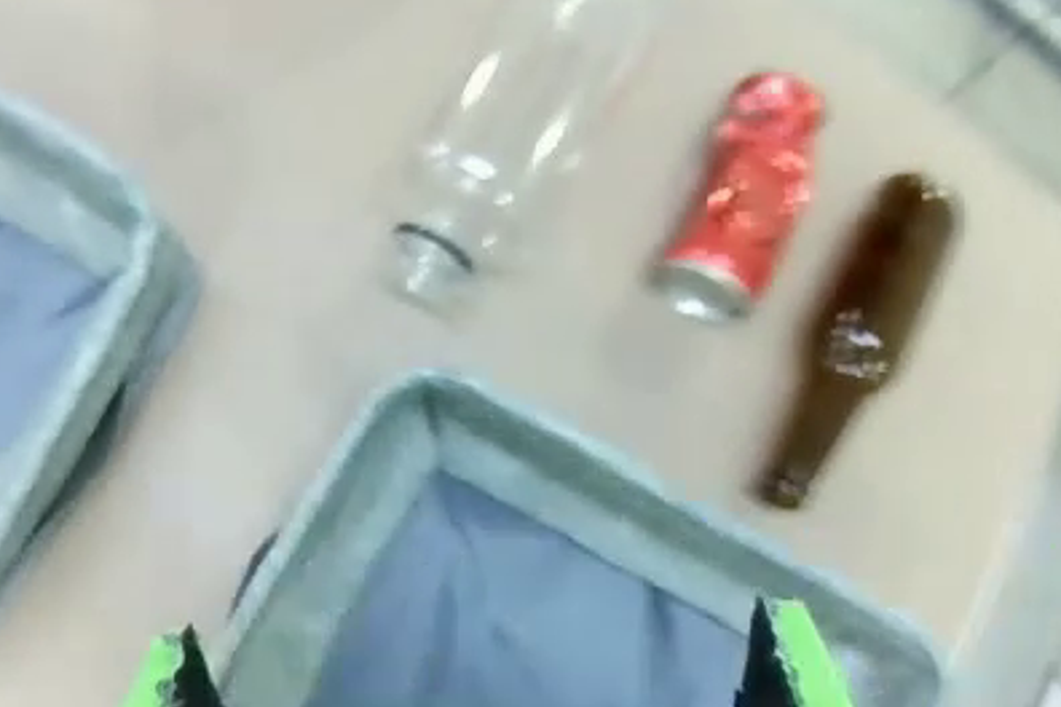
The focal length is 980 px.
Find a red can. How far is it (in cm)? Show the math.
Position in the image: (746, 194)
Edge pixels: (699, 178), (798, 220)
Apparent size = √((798 − 699)² + (220 − 178)²) = 108 px
Real size ≈ 5.4 cm
Distance = focal length × real size ÷ apparent size = 980 × 5.4 ÷ 108 = 49.0 cm
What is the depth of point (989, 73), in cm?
168.9
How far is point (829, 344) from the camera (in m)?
0.47
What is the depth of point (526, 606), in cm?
45.0
